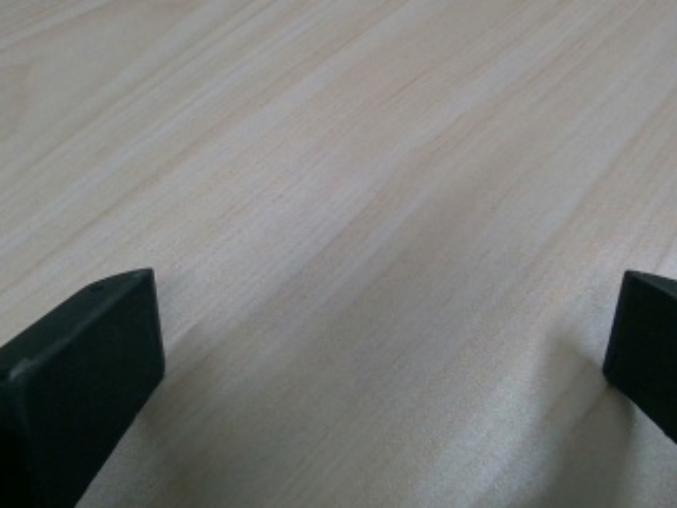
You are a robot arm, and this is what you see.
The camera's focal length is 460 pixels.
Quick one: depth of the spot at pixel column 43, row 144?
Close to 12.7cm.
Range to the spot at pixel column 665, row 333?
Depth: 7.2cm.
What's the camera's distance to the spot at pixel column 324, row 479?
Depth: 8.9cm.
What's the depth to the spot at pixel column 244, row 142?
12.7cm, roughly.
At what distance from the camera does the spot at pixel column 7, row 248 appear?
Estimated at 11.3cm.
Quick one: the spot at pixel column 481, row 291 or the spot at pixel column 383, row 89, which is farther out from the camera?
It would be the spot at pixel column 383, row 89.
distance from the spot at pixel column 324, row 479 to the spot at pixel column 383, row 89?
~10.4cm
